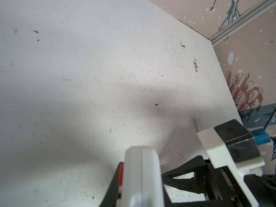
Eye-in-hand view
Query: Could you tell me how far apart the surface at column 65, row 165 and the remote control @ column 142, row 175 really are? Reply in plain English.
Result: About 14.0 cm.
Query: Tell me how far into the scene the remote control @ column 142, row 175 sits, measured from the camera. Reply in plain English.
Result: Approximately 6.6 cm.
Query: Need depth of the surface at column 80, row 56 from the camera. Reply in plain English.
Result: 21.1 cm or so.
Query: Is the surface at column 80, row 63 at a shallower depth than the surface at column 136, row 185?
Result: no
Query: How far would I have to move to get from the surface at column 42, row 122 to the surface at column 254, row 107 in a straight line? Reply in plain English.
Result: Roughly 83.0 cm in a straight line.
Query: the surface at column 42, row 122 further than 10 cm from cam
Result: yes
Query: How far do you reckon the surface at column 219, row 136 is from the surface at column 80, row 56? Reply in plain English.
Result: Estimated: 24.1 cm.
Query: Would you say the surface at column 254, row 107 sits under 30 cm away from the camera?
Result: no
